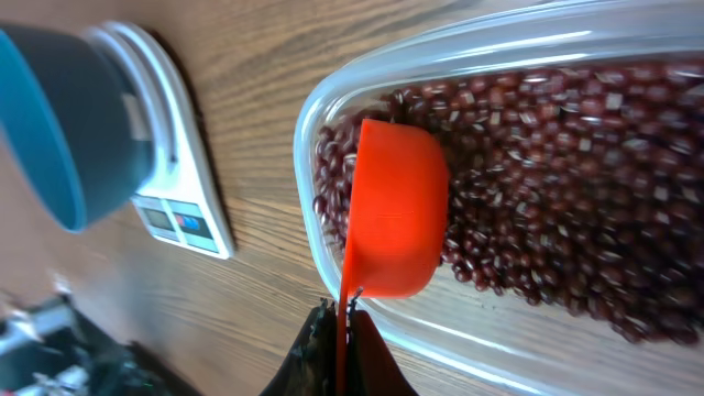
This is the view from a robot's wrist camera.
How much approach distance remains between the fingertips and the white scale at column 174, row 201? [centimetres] roughly 24.1 cm
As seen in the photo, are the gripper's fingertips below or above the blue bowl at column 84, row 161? below
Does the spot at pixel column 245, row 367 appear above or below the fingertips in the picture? below
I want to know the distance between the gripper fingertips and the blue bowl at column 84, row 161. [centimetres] roughly 23.9 cm
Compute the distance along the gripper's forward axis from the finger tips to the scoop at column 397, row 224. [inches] roughly 0.8 in
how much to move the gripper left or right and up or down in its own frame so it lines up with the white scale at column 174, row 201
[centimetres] 17.2 cm left / 7.8 cm down
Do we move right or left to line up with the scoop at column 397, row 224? right
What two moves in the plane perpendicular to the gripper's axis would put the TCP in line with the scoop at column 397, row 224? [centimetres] 1.4 cm right / 2.0 cm up
